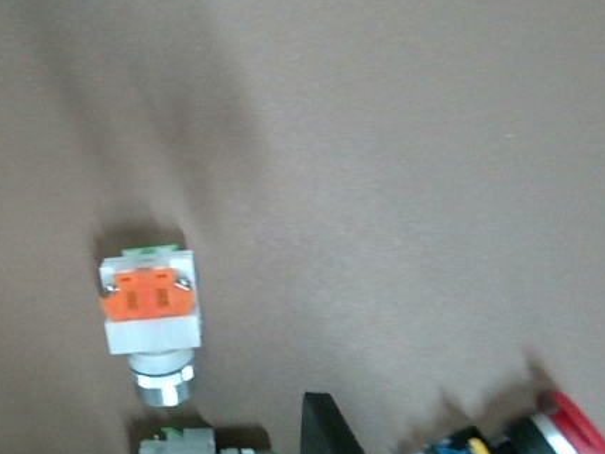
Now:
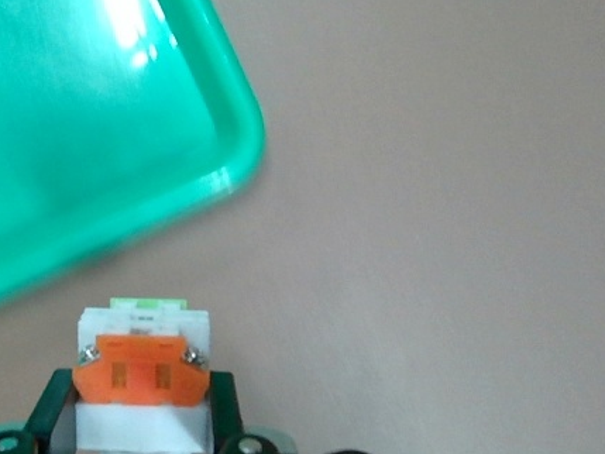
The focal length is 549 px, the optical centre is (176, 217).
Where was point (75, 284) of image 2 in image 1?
out of view
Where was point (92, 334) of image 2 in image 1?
moved
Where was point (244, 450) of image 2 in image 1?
on the gripper
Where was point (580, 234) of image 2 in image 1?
out of view
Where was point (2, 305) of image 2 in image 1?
out of view
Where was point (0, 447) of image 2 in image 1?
on the gripper
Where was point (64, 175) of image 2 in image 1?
out of view
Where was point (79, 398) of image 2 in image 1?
on the gripper
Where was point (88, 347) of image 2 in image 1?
moved
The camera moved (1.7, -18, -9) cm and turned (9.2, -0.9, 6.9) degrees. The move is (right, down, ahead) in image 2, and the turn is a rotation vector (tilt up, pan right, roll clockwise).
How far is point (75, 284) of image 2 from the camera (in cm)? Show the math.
Same point in image 1: out of view, so can't triangulate
Estimated depth ≈ 29.4 cm
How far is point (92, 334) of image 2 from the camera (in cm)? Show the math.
Same point in image 1: it moved, so can't triangulate
Estimated depth ≈ 15.3 cm
